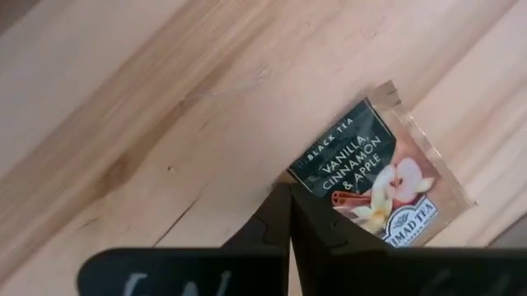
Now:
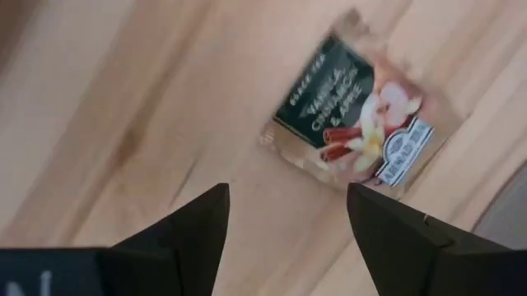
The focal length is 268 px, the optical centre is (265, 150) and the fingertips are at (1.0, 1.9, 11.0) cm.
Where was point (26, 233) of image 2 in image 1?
out of view
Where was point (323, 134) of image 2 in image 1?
[332, 194]
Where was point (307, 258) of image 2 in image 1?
out of view
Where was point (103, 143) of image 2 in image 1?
[86, 166]
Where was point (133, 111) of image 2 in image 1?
[131, 139]
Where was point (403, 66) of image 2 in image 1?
[424, 145]
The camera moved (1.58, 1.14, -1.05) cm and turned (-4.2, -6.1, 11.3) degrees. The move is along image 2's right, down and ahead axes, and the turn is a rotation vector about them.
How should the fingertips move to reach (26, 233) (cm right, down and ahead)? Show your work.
Match in image 1: out of view, so can't triangulate
Depth by eye ≈ 10.6 cm
Right of the camera = (x - centre x) · depth / focal length = (26 - 265) · 10.6 / 268 = -9.5 cm
Down from the camera = (y - centre y) · depth / focal length = (233 - 150) · 10.6 / 268 = 3.3 cm
From the fingertips = (right, down, depth) - fingertips = (-9.5, 3.3, 10.6) - (1.0, 1.9, 11.0) = (-10.5, 1.4, -0.4) cm
If I closed now, would that point be between the fingertips? no
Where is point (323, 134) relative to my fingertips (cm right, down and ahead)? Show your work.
Match in image 1: (332, 194)
Lens distortion: small
Without the rotation = (332, 194) rotated by (4.2, 6.1, -11.3) degrees = (368, 158)
Shift in x = 368 - 323 = 45 px
Pixels from centre = 368 - 265 = 103 px
Depth = (focal length · move right - pixels from centre · move ahead) / shift = (268 · 1.58 - 103 · (-1.05)) / 45 = (423.44 - (-108.15)) / 45 = 531.59 / 45 = 11.8 cm
Right of the camera = (x - centre x) · depth / focal length = (323 - 265) · 11.8 / 268 = 2.6 cm
Down from the camera = (y - centre y) · depth / focal length = (134 - 150) · 11.8 / 268 = -0.7 cm
From the fingertips = (right, down, depth) - fingertips = (2.6, -0.7, 11.8) - (1.0, 1.9, 11.0) = (1.6, -2.6, 0.8) cm
If I closed now, would that point be between the fingertips? no
